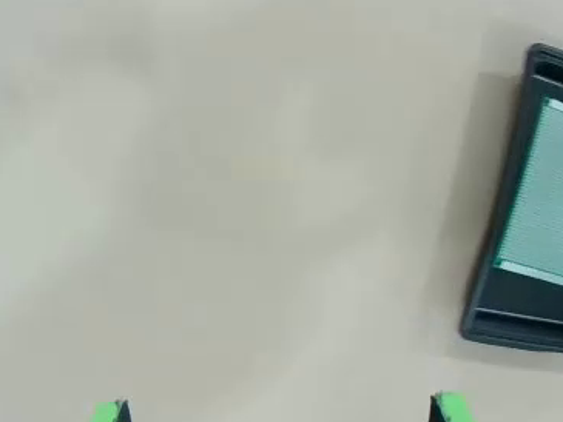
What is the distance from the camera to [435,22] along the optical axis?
0.334 metres

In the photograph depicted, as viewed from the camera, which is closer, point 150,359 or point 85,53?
point 85,53

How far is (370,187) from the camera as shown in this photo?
0.349 metres

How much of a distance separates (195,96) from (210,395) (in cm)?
19.9

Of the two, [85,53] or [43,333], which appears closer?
[85,53]

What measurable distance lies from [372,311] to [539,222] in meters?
0.130

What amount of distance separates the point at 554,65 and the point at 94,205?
0.305 metres

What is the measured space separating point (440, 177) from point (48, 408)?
12.56 inches

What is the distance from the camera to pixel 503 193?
32.2cm

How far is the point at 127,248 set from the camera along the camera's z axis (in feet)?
1.147

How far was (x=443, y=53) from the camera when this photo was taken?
1.107 ft

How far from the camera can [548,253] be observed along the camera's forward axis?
0.356 metres

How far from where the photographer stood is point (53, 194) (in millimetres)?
343

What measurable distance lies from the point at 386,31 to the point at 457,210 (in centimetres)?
12.4

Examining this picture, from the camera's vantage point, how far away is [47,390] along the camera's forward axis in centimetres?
36.2

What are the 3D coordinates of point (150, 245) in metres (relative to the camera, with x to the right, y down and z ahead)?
(-0.084, 0.022, 0.350)

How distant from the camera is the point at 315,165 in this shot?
1.134 ft

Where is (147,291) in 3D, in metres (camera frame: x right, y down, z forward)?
(-0.088, 0.052, 0.354)

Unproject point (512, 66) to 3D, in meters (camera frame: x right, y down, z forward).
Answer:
(0.153, -0.097, 0.339)

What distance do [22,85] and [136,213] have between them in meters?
0.115

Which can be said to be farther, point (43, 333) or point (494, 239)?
point (43, 333)
